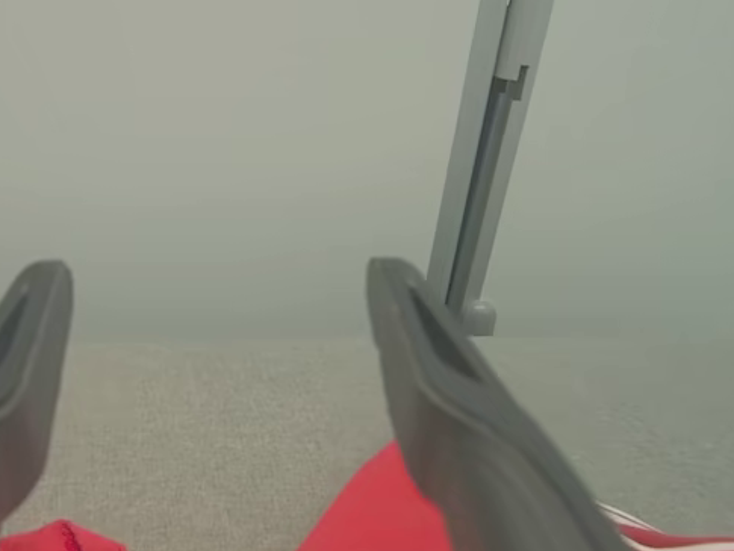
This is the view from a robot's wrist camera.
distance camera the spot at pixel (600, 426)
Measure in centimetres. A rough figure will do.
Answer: About 44 centimetres
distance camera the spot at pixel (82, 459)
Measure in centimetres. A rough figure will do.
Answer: About 35 centimetres
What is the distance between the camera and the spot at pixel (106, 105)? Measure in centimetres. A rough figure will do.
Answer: About 63 centimetres
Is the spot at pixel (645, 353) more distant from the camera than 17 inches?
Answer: Yes
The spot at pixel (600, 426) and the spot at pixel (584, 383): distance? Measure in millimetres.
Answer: About 50 millimetres
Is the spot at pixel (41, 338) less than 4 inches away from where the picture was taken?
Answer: Yes
